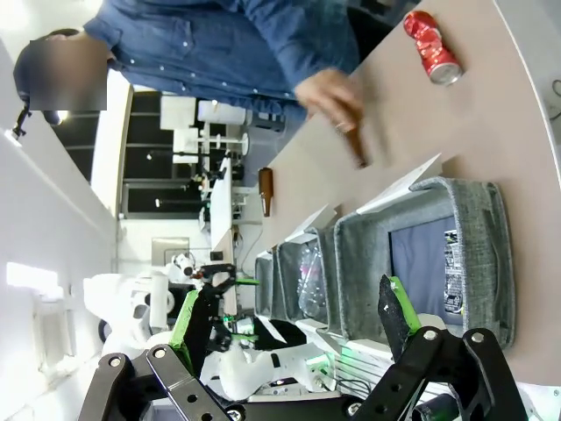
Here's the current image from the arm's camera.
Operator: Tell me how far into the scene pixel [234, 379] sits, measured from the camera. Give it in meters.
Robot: Roughly 0.939 meters.
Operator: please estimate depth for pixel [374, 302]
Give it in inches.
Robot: Roughly 21.4 inches.
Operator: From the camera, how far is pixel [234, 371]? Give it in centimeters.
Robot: Roughly 94.1 centimeters.
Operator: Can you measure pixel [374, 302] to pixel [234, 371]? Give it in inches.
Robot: Roughly 23.8 inches.
